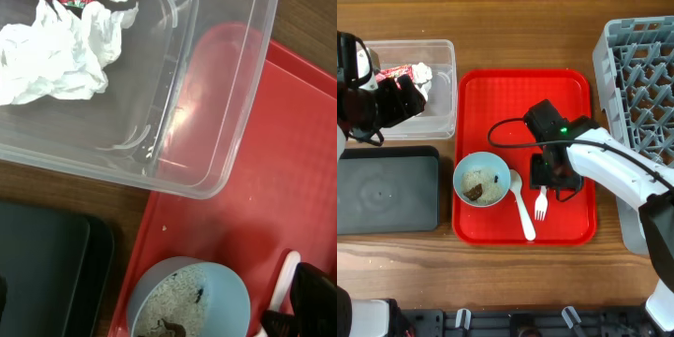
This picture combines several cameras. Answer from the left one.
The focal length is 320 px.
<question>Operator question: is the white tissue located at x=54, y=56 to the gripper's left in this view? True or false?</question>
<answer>True</answer>
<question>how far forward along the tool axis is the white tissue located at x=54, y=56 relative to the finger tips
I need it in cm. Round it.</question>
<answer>15 centimeters</answer>
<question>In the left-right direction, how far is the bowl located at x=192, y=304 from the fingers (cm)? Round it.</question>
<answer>Right: 4 centimeters</answer>
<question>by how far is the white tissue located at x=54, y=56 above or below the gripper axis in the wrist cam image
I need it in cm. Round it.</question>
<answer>Up: 4 centimeters</answer>
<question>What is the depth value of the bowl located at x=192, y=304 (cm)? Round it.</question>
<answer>32 centimeters</answer>
